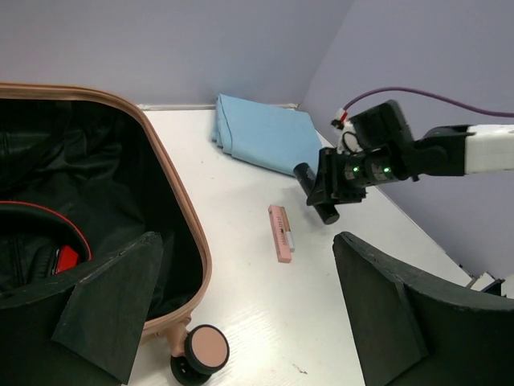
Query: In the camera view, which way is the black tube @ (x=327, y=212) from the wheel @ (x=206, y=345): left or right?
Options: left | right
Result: right
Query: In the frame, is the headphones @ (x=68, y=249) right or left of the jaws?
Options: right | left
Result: left
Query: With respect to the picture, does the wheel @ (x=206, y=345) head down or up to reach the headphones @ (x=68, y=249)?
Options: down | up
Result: up
